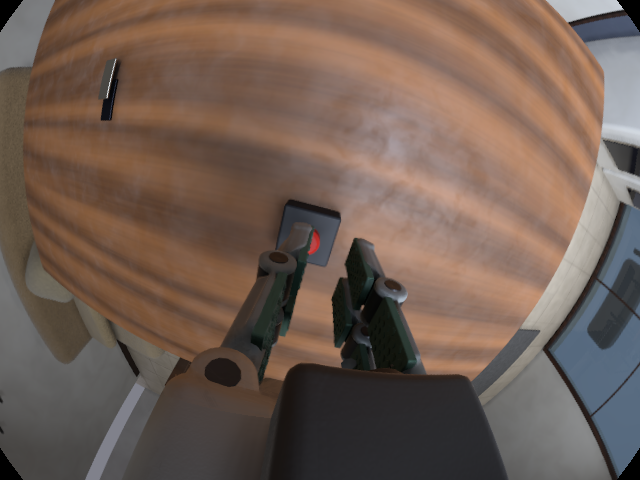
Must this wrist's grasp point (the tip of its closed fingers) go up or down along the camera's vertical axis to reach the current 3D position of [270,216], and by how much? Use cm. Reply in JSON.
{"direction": "up", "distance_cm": 5.0}

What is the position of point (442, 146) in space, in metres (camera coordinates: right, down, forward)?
(0.132, -0.101, 0.210)

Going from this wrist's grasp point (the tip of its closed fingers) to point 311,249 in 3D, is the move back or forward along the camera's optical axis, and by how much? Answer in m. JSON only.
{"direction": "forward", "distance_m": 0.089}

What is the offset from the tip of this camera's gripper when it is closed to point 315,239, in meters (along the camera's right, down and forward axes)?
(-0.006, -0.025, 0.084)

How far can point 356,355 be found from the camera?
0.098 m

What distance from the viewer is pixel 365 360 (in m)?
0.092

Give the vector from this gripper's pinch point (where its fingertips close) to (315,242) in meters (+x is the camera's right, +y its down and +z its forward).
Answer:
(-0.006, -0.022, 0.085)

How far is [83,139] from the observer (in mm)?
205

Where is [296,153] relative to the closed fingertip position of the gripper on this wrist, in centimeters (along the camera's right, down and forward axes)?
(-2.6, -11.2, 8.9)

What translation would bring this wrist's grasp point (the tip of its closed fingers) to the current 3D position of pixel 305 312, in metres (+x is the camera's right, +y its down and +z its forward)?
(-0.022, 0.076, 0.172)

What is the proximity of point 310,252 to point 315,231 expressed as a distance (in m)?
0.021

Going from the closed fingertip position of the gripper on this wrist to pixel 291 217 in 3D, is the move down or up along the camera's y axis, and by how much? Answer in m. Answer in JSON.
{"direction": "up", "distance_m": 0.046}

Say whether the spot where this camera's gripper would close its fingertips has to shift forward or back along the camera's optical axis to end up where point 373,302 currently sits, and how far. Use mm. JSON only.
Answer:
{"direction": "back", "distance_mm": 38}

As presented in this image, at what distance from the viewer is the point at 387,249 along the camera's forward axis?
0.860 feet

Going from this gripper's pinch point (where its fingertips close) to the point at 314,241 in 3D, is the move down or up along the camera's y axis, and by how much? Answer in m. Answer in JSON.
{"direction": "up", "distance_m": 0.023}

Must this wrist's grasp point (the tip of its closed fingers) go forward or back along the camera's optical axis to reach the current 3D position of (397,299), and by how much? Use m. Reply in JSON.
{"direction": "back", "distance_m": 0.044}

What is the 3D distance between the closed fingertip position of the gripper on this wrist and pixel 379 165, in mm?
148

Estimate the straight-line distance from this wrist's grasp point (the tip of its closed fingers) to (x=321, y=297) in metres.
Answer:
0.168
